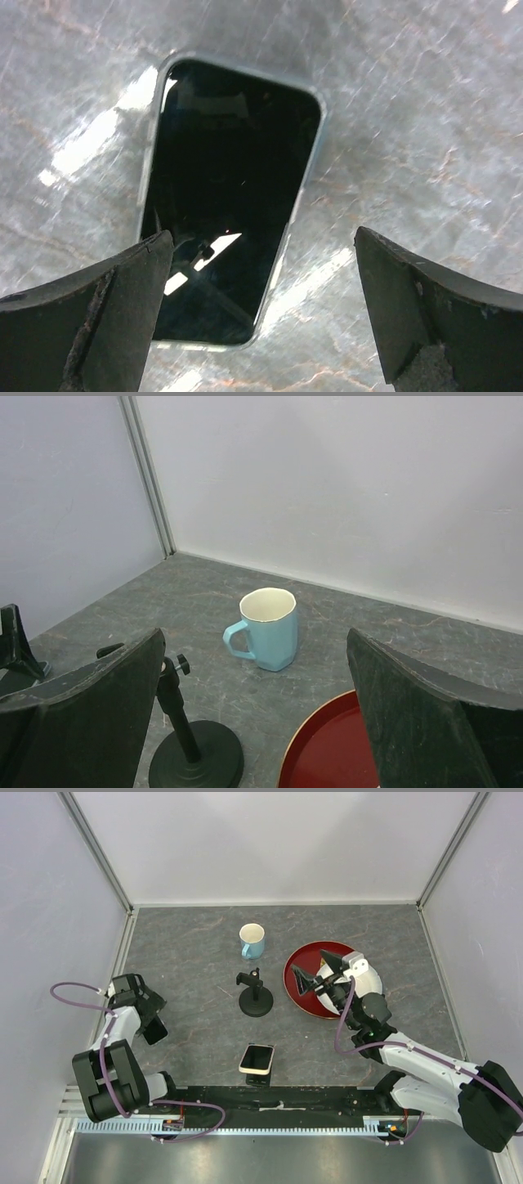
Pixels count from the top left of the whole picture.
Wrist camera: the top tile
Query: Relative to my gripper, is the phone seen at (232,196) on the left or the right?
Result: Confirmed: left.
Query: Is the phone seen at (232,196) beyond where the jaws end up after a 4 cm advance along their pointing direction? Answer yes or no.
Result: no
